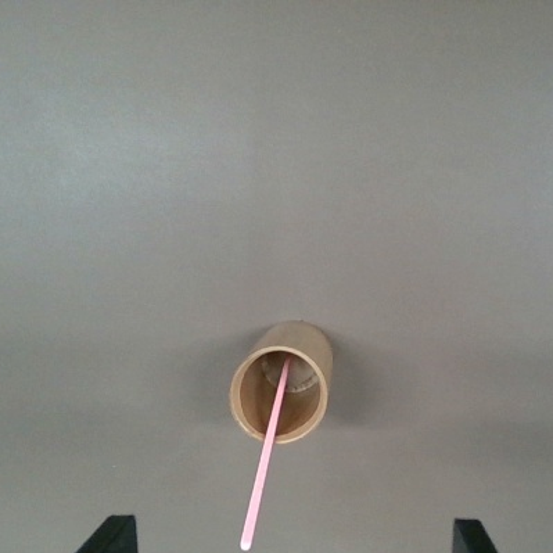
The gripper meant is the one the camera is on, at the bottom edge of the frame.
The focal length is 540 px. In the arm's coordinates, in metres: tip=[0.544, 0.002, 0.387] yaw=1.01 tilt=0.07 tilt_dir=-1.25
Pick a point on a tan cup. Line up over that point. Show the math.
Tan cup: pixel (254, 384)
Spot straight below the gripper: (337, 329)
Error right in the image ≈ -0.074 m
Error up in the image ≈ -0.040 m
Image right, in the arm's axes = (cos(yaw), sin(yaw)) = (cos(1.01), sin(1.01)) = (0.532, 0.847)
Image up, in the arm's axes = (-sin(yaw), cos(yaw)) = (-0.847, 0.532)
Move = error right × image right + error up × image up = -0.074 × (0.532, 0.847) + (-0.040) × (-0.847, 0.532) = (-0.005, -0.084) m
Target = tip + move = (0.544, 0.002) + (-0.005, -0.084) = (0.539, -0.082) m
Distance to move = √((-0.005)² + (-0.084)²) = 0.084 m
Lined up to begin with (within 0.02 m)? 0.084 ≥ 0.02, so no
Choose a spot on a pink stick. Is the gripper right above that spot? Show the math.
Pink stick: pixel (282, 384)
Spot straight below the gripper: (337, 329)
Error right in the image ≈ -0.048 m
Error up in the image ≈ -0.036 m
Image right, in the arm's axes = (cos(yaw), sin(yaw)) = (cos(1.01), sin(1.01)) = (0.532, 0.847)
Image up, in the arm's axes = (-sin(yaw), cos(yaw)) = (-0.847, 0.532)
Move = error right × image right + error up × image up = -0.048 × (0.532, 0.847) + (-0.036) × (-0.847, 0.532) = (0.005, -0.060) m
Target = tip + move = (0.544, 0.002) + (0.005, -0.060) = (0.549, -0.058) m
Distance to move = √(0.005² + (-0.060)²) = 0.060 m
Lined up (within 0.02 m)? 0.060 ≥ 0.02, so no
